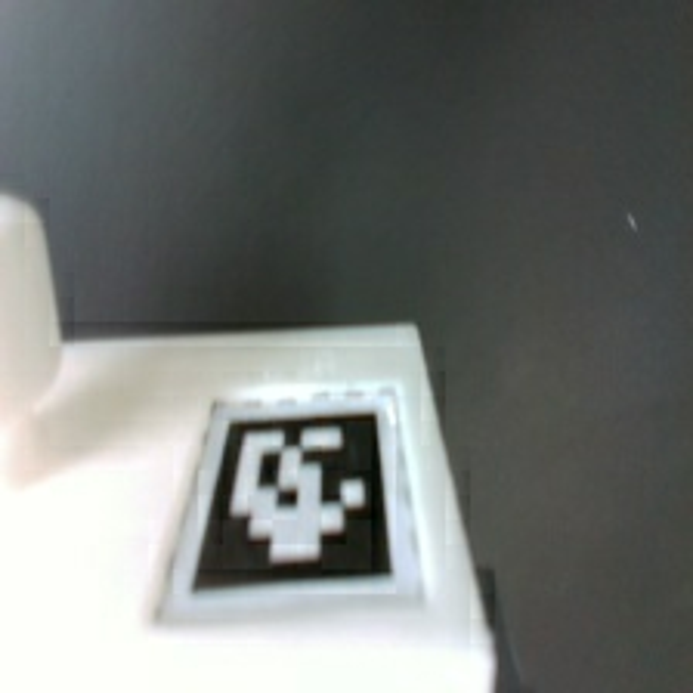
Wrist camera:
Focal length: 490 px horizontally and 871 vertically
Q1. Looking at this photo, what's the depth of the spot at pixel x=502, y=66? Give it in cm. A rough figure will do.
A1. 12 centimeters.

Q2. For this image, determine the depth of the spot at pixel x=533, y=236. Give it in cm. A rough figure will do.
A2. 13 centimeters.

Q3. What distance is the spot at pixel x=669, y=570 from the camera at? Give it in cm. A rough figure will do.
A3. 16 centimeters.

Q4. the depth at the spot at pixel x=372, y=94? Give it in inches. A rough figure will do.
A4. 5 inches.

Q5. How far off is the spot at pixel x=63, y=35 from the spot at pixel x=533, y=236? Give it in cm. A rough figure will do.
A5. 12 centimeters.

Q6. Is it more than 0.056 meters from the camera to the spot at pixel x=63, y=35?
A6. Yes.

